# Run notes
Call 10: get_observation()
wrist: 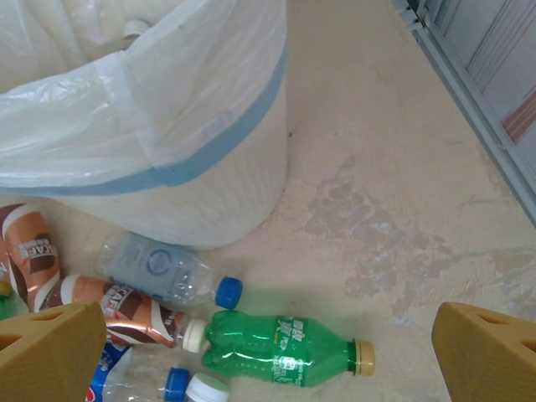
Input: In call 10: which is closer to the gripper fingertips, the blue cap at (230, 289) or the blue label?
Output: The blue cap.
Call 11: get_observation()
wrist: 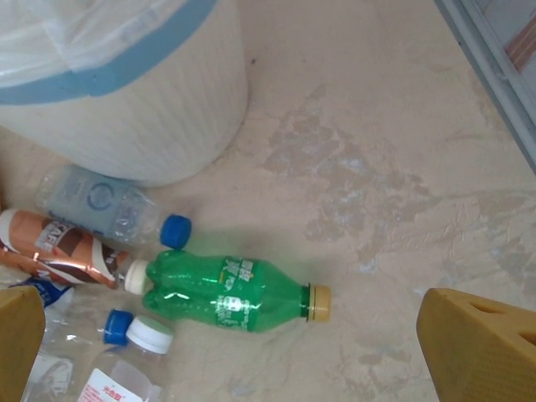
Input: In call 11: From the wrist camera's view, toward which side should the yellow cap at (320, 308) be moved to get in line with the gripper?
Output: Left.
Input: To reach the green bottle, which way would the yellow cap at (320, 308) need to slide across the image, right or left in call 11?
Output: Left.
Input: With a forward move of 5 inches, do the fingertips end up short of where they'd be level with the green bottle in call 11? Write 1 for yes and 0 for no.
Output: 1
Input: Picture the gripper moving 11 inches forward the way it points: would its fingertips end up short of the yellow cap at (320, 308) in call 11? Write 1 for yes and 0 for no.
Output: 0
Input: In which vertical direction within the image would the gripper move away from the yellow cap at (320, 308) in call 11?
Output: Up.
